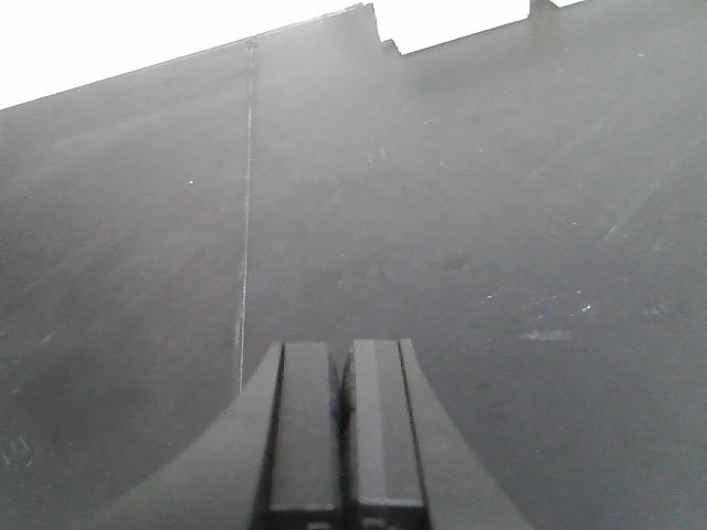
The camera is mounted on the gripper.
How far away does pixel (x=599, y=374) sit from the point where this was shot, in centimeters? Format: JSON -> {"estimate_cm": 23.4}
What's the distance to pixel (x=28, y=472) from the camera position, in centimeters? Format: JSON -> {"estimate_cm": 27.3}
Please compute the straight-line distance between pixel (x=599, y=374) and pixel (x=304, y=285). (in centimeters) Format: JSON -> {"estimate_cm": 16.6}
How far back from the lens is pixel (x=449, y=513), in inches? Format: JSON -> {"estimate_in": 2.6}
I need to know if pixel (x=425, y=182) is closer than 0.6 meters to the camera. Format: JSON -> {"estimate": true}
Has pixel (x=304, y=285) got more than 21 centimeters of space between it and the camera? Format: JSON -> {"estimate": true}
